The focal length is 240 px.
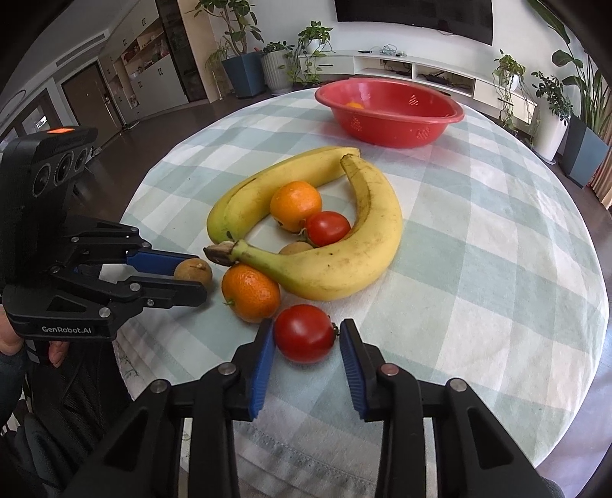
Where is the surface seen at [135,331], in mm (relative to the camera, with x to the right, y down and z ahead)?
(-135, 51, 144)

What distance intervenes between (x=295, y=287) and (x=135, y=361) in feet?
0.44

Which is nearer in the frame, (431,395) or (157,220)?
(431,395)

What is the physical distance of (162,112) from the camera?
280.0 centimetres

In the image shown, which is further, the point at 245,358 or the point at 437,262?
the point at 437,262

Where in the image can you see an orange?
(354, 104)

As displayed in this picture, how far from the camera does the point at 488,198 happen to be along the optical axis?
177 millimetres

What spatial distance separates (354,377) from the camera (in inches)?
3.13

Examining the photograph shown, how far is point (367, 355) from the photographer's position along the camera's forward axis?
0.08m

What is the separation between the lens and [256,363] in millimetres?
76

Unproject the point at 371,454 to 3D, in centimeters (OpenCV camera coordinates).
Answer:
(3.3, 9.5, 8.8)

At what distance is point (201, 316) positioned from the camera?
0.483 ft

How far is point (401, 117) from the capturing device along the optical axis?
0.18 m

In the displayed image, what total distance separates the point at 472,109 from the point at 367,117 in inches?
15.17

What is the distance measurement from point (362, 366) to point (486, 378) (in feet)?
0.32

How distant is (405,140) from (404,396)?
0.821 ft

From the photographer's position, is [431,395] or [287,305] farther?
[287,305]

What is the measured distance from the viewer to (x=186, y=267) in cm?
13.9

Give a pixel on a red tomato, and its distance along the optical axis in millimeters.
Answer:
(305, 337), 100 millimeters

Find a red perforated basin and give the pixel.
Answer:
[388,111]
